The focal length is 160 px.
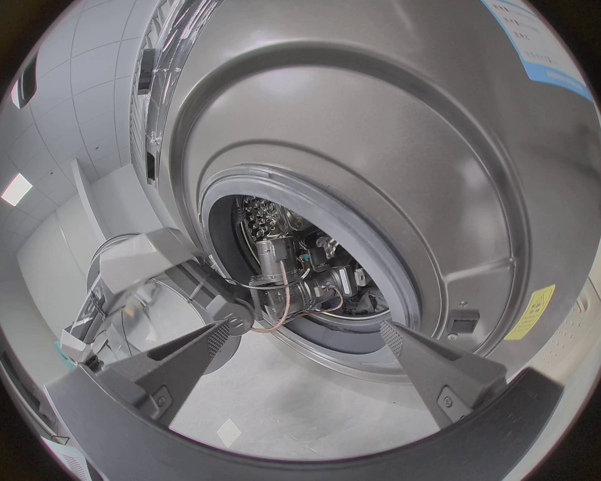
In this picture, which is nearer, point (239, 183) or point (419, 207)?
point (419, 207)

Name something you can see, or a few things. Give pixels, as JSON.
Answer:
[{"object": "screw", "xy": [161, 402]}]

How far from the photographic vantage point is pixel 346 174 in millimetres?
73

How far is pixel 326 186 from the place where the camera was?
83 mm

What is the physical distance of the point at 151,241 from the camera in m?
0.168

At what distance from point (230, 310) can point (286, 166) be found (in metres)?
0.199

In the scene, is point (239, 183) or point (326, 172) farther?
point (239, 183)

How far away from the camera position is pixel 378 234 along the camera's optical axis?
82 millimetres

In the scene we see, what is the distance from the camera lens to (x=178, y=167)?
167mm

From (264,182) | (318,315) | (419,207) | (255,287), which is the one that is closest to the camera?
(419,207)

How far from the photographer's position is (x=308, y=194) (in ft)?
0.290

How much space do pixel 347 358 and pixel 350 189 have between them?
0.883 ft

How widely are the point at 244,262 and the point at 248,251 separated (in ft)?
0.080

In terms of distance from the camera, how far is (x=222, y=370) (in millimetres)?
636

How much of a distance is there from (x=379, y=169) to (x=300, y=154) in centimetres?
4.2

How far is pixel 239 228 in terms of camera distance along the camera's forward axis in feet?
0.962

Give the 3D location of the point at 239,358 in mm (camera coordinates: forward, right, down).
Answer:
(682, -309, 600)

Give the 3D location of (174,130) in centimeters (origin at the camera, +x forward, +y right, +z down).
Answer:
(11.8, -12.8, -11.1)
